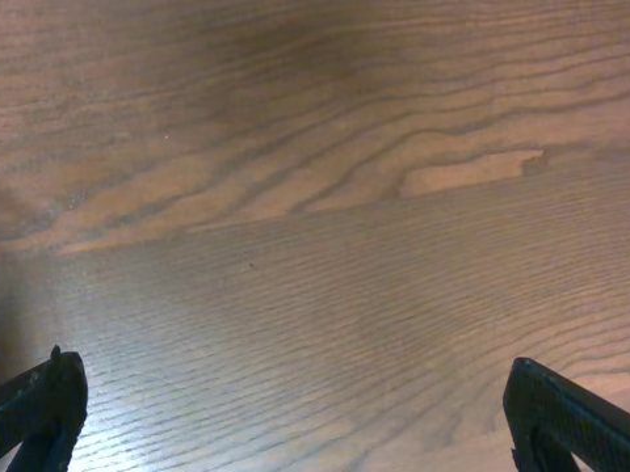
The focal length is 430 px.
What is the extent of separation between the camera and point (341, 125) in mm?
290

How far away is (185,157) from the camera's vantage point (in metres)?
0.263

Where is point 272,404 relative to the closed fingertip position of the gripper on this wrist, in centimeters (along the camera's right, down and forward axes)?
(-2.3, 7.5, 17.9)

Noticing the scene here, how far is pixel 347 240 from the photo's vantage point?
0.949 feet

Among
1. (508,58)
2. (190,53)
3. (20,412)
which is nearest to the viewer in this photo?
(20,412)

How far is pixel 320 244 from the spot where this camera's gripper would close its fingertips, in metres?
0.192

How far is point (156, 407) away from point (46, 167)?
0.158 meters

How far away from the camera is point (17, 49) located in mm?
238

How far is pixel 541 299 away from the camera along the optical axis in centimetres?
32.9

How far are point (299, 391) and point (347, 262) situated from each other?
0.090 meters

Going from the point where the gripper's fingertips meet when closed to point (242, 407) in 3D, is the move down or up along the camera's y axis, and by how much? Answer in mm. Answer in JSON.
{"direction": "down", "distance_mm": 75}

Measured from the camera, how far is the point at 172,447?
10.13 inches

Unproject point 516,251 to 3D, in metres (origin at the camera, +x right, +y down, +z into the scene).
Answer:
(0.150, 0.011, 0.324)

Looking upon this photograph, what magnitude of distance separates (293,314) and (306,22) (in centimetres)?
19.5

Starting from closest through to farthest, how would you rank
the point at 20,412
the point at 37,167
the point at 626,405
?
the point at 20,412 → the point at 37,167 → the point at 626,405

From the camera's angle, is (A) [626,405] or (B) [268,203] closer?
(B) [268,203]

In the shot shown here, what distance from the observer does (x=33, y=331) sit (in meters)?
0.238

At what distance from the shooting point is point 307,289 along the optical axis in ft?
0.924

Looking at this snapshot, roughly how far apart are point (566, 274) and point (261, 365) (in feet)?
0.793

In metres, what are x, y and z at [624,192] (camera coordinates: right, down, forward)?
(0.247, -0.035, 0.351)

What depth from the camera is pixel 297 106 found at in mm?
282

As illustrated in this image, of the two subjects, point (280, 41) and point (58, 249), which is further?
point (280, 41)

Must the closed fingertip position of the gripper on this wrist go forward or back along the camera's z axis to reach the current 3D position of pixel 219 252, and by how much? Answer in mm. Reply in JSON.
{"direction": "forward", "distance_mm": 172}

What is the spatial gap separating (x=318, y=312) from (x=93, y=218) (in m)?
0.152

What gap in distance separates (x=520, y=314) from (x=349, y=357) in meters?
0.136

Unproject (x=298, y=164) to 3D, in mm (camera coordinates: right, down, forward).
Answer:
(-11, -47, 281)

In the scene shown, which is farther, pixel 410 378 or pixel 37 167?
pixel 410 378
